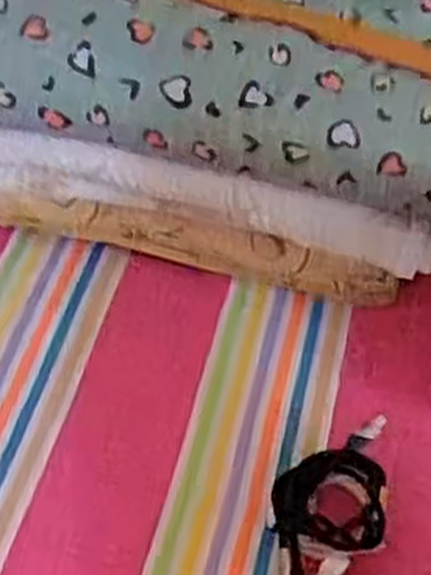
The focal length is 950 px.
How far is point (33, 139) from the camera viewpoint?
2.614ft

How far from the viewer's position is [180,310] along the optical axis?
89.6 centimetres

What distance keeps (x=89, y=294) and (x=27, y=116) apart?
0.184 m

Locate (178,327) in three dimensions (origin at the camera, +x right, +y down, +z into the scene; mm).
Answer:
(-34, 38, 900)

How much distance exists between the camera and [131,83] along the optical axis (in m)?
0.738

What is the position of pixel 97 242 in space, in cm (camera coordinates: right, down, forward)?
(-10.6, -4.0, 87.4)

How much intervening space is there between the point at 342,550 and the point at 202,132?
1.105ft

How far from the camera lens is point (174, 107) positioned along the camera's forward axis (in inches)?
29.21

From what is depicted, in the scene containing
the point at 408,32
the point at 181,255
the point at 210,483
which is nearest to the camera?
the point at 210,483

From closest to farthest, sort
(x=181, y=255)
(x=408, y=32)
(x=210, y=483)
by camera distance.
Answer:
(x=210, y=483) → (x=408, y=32) → (x=181, y=255)

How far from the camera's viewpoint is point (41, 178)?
0.833 m

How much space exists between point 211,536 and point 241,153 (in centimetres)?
29.6

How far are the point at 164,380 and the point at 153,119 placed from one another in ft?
0.888

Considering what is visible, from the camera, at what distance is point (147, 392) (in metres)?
0.912

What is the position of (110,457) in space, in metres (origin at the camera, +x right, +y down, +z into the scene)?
(-0.101, 0.163, 0.914)

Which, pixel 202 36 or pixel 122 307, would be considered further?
pixel 122 307

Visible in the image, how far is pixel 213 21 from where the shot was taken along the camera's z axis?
2.502 ft

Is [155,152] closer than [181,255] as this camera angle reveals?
Yes

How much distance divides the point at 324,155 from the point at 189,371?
0.269 meters

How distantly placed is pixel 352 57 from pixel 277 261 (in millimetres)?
198

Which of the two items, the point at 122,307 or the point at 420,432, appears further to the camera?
the point at 122,307

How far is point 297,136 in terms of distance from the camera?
739 millimetres

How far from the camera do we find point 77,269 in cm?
87.7
